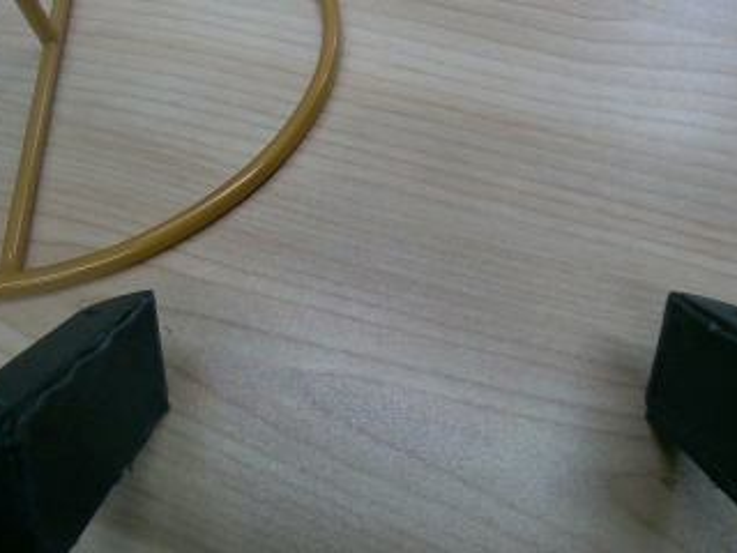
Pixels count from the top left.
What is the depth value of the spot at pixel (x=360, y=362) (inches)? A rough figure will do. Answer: 5
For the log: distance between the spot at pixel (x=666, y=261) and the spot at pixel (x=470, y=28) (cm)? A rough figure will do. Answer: 10
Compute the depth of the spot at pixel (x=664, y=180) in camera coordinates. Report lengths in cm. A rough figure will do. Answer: 14
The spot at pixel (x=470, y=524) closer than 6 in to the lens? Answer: yes
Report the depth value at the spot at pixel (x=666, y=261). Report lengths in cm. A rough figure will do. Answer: 13
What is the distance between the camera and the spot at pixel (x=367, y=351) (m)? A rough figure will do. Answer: 0.12
